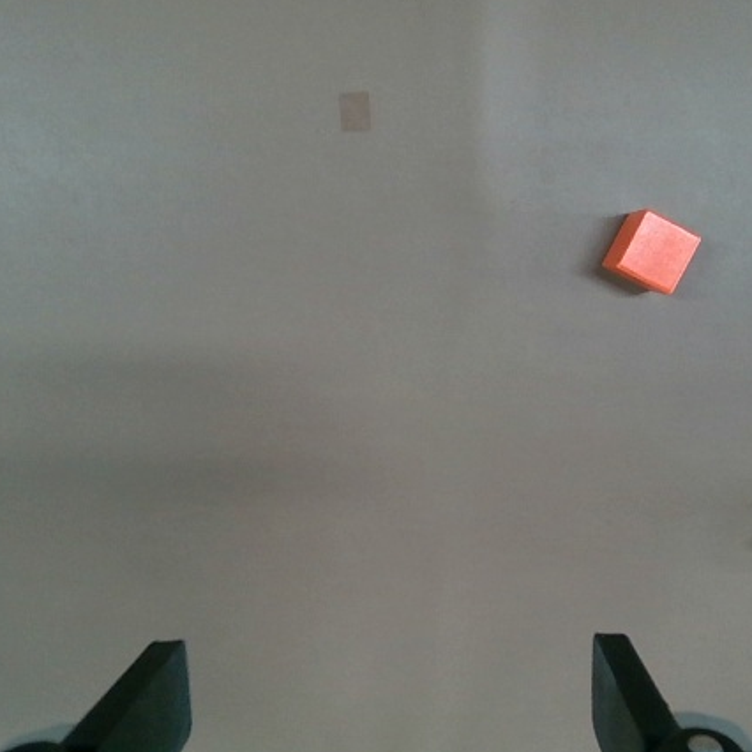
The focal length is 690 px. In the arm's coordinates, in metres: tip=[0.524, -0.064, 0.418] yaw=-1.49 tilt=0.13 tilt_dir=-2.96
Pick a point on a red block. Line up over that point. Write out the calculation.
Red block: at (650, 251)
Where the gripper would land: (418, 356)
Gap right in the image ≈ 0.178 m
Gap up in the image ≈ 0.085 m
Image right, in the arm's axes = (cos(yaw), sin(yaw)) = (cos(-1.49), sin(-1.49)) = (0.081, -0.997)
Image up, in the arm's axes = (-sin(yaw), cos(yaw)) = (0.997, 0.081)
Move = gap right * image right + gap up * image up = 0.178 * (0.081, -0.997) + 0.085 * (0.997, 0.081) = (0.099, -0.171) m
New position = tip + move = (0.524, -0.064) + (0.099, -0.171) = (0.623, -0.235) m
Length of the move = sqrt(0.099^2 + (-0.171)^2) = 0.198 m
Lined up already (within 0.02 m)? 0.198 >= 0.02, so no
